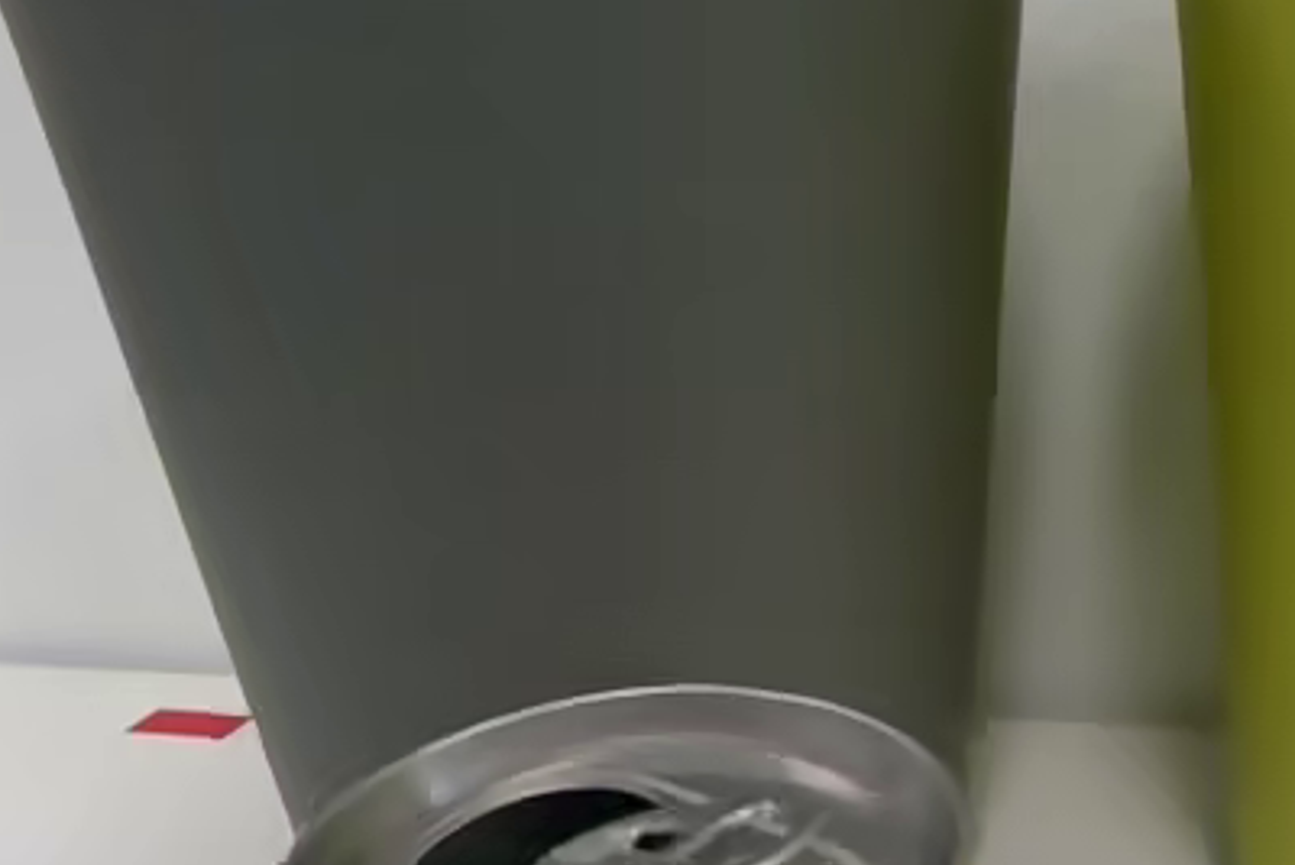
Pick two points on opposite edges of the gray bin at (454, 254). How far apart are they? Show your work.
Physical size ≈ 16.3 cm
Opposite edges: (115, 321), (998, 243)
Size in the image = √((998 − 115)² + (321 − 243)²) = 886 px
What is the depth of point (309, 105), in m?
0.182
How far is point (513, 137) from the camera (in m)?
0.183
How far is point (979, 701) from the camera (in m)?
0.411
